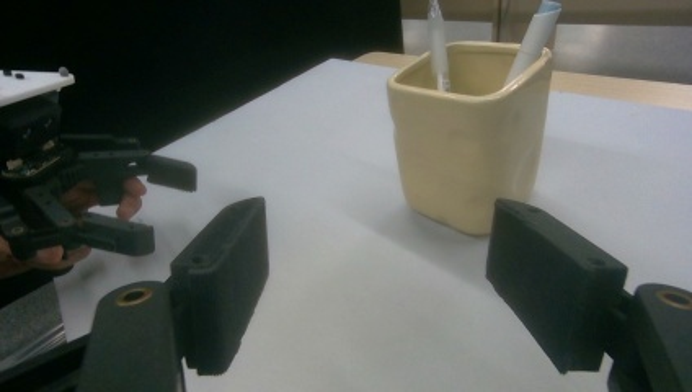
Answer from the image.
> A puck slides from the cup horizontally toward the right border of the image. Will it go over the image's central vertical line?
no
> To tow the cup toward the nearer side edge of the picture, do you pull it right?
yes
